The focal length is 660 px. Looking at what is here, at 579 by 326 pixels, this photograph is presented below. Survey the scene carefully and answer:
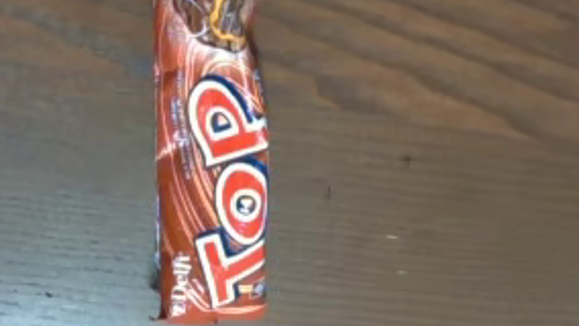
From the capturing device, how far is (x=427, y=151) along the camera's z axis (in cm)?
29.9

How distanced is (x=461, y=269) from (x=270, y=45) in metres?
0.139

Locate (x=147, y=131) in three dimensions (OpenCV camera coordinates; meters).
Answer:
(-0.057, -0.012, 0.262)

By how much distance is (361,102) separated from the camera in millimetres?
286

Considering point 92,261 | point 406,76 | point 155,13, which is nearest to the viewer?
point 155,13

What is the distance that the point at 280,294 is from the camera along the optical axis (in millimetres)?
292

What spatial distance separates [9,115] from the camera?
0.803ft

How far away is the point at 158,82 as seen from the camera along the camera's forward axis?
25.0 centimetres

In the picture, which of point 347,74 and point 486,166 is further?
point 486,166

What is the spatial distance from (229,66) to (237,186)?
0.046m

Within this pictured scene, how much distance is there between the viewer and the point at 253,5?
10.41 inches

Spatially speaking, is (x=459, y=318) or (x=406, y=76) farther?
(x=459, y=318)

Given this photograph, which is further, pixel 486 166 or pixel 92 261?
pixel 486 166

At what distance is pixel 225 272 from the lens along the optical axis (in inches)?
10.16

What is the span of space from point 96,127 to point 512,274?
8.09 inches

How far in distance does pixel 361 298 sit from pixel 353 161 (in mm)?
64

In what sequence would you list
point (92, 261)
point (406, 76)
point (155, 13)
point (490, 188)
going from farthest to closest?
point (490, 188) → point (406, 76) → point (92, 261) → point (155, 13)

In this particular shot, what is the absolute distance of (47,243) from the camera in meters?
0.258

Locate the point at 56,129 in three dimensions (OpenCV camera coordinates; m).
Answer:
(-0.091, -0.013, 0.251)

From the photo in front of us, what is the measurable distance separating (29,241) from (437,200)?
178mm

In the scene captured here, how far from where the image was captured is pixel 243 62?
242 mm

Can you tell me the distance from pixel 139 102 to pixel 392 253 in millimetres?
132

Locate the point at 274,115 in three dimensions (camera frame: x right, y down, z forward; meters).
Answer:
(-0.007, -0.019, 0.275)
